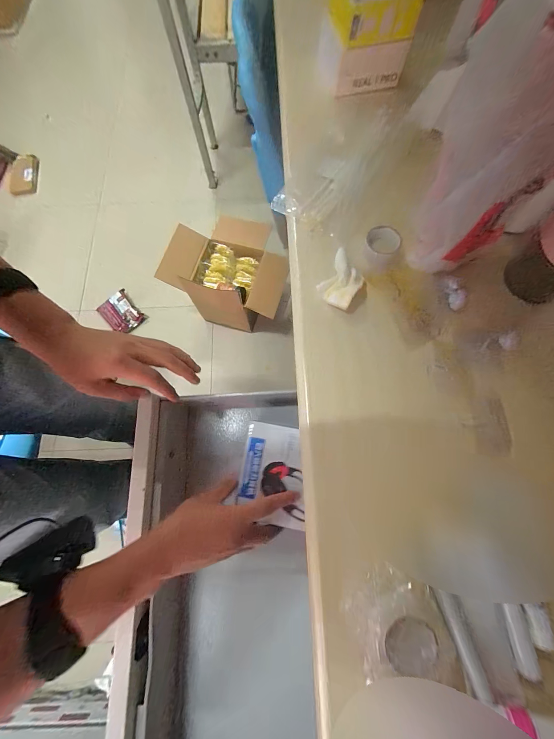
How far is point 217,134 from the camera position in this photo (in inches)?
55.75

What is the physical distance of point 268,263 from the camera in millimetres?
1112

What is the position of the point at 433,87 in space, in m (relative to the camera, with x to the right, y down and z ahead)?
(0.226, -0.408, 0.378)

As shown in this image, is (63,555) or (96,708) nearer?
(63,555)

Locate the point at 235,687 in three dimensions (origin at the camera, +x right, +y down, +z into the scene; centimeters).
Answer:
(-6.1, 46.5, 38.2)

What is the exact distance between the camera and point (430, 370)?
28.5 centimetres

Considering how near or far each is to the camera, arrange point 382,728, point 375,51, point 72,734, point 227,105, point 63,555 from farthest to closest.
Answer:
point 227,105 → point 72,734 → point 375,51 → point 382,728 → point 63,555

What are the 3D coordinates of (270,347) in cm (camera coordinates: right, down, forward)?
(-3.0, -9.6, 113.8)

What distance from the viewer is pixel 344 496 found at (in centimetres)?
29.4

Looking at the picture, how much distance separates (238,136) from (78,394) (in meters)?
1.542

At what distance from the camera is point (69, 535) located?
25.6cm

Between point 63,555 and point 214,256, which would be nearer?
point 63,555

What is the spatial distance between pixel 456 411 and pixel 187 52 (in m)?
1.614

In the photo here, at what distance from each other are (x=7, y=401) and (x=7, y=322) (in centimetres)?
24.5

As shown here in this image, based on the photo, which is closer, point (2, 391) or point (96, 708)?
point (2, 391)

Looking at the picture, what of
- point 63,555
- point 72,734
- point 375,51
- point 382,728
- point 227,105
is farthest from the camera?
point 227,105

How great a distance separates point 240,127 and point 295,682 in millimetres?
1929

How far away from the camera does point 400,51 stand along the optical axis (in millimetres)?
367

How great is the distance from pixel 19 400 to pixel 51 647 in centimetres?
37.7

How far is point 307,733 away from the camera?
14.05 inches

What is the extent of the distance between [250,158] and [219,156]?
0.202 metres

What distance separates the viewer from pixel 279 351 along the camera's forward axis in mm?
1130

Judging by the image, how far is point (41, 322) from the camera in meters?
0.273
